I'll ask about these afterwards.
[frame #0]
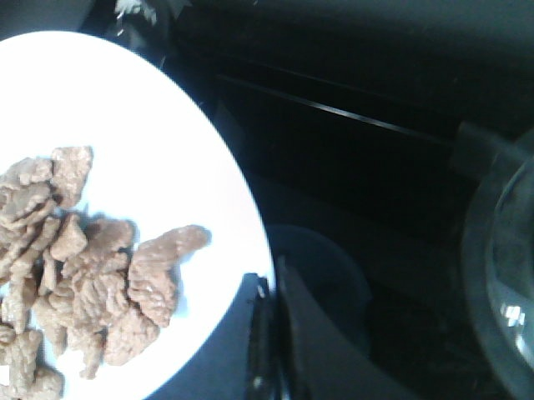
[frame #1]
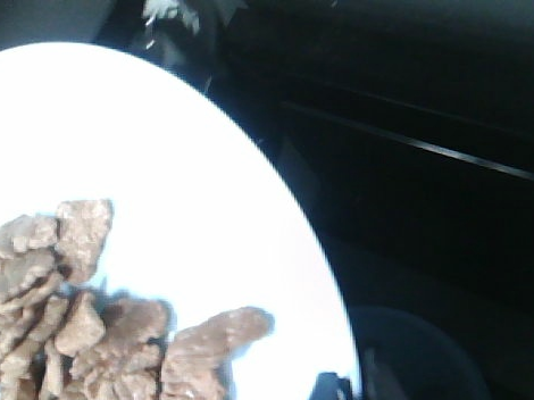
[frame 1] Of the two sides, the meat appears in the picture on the left.
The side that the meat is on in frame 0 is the left.
